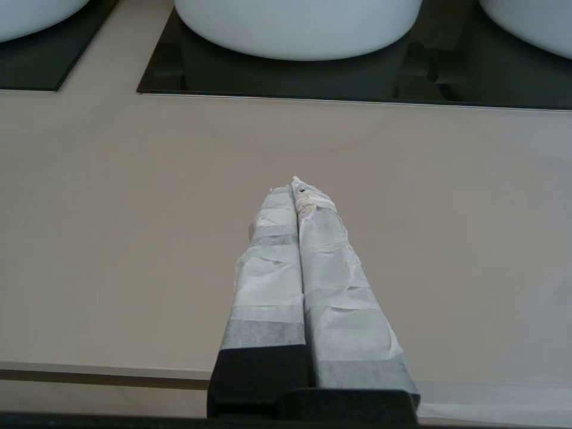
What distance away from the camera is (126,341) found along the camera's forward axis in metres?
0.228

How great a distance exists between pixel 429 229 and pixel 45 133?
0.341 metres

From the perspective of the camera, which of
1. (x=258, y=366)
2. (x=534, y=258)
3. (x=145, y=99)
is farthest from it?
(x=145, y=99)

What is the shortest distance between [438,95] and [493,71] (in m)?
0.078

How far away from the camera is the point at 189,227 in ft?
0.921

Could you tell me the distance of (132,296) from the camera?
0.808ft

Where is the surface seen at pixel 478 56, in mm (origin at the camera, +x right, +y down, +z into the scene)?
(207, -170, 422)

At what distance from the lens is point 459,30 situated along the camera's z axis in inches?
18.02

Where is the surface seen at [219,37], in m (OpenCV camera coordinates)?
(-0.071, -0.188, 0.405)

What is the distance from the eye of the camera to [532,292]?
26.0 centimetres

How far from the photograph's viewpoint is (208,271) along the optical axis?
10.21 inches

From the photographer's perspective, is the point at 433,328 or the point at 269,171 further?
the point at 269,171

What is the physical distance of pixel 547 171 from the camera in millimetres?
325

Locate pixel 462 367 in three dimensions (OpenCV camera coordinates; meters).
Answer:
(0.103, 0.090, 0.228)

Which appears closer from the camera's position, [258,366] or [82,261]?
[258,366]

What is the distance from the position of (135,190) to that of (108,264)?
68mm

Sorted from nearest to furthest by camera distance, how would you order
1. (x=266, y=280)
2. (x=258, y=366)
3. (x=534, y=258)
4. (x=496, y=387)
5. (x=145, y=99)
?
(x=258, y=366)
(x=266, y=280)
(x=496, y=387)
(x=534, y=258)
(x=145, y=99)

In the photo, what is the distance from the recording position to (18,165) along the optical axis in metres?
0.313

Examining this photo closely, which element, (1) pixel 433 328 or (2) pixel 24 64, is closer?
(1) pixel 433 328

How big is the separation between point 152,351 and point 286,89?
0.881ft

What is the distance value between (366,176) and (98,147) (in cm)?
23.2

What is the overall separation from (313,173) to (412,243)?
94mm

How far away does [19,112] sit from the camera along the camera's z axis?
1.163 ft
